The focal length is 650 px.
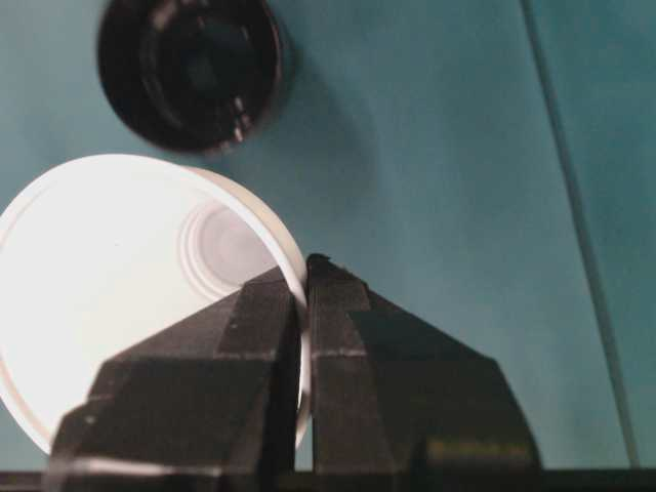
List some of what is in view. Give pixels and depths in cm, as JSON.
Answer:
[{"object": "white paper cup", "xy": [114, 309], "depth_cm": 15.6}]

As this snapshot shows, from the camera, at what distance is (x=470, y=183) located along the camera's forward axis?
318 mm

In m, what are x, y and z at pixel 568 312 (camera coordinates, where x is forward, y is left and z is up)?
(0.333, -0.118, -0.019)

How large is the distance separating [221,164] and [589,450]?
251 millimetres

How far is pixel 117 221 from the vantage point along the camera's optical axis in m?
0.149

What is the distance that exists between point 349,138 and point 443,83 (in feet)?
0.171

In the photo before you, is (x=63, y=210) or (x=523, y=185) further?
(x=523, y=185)

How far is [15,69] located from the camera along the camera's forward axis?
31.2 centimetres

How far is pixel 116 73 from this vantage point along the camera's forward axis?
0.262 m

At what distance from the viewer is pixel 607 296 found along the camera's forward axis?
1.088 feet

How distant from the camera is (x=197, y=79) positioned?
11.64 inches

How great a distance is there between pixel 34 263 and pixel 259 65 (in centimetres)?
18.4

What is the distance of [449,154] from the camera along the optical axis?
0.315 meters

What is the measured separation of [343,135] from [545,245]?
0.380 feet

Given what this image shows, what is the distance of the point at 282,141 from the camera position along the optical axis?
1.037 ft

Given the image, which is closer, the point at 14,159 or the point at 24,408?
the point at 24,408

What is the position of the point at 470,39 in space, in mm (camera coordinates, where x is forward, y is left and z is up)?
(300, -61, 112)
